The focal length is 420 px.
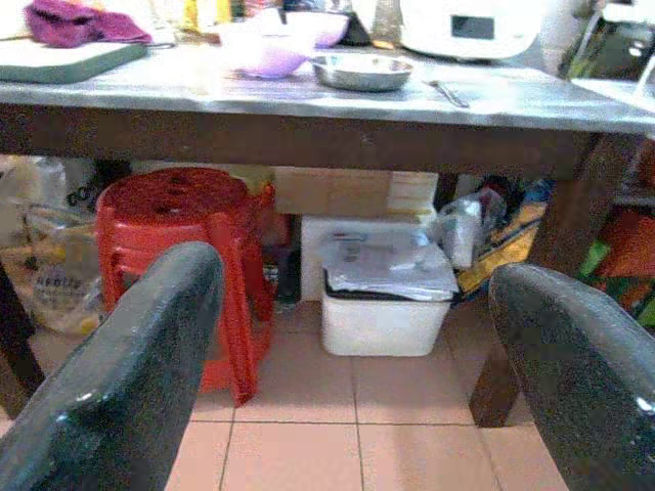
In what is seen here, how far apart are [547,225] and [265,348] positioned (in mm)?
686

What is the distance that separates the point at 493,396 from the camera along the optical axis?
905 millimetres

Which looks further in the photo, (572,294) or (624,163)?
(624,163)

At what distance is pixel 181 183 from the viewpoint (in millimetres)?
868

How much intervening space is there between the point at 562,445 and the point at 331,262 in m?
0.94

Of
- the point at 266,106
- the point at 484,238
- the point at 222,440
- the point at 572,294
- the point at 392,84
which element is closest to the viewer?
the point at 572,294

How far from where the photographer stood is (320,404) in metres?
1.00

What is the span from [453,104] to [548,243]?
31.1 cm

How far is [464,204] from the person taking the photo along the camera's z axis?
45.14 inches

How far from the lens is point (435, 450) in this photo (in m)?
0.92

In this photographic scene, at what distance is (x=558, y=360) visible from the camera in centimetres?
7.6

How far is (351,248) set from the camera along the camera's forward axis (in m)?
1.06

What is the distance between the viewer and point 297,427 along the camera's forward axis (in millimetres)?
949

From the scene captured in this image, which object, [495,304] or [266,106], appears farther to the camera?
[266,106]

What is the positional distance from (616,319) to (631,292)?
126.5 centimetres

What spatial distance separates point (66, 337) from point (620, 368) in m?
1.32

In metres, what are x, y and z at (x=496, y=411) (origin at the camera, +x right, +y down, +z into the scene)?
(0.370, 0.368, 0.938)

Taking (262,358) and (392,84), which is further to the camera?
(262,358)

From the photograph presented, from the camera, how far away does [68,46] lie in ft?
1.98

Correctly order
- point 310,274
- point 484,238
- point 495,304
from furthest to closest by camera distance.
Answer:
point 310,274 > point 484,238 > point 495,304

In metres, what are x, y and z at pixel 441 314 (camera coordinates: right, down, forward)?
(0.268, 0.162, 1.027)

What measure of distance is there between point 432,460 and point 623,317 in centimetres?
95.6

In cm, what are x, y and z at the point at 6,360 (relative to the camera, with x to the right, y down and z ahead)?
(-63.4, 21.6, 80.1)
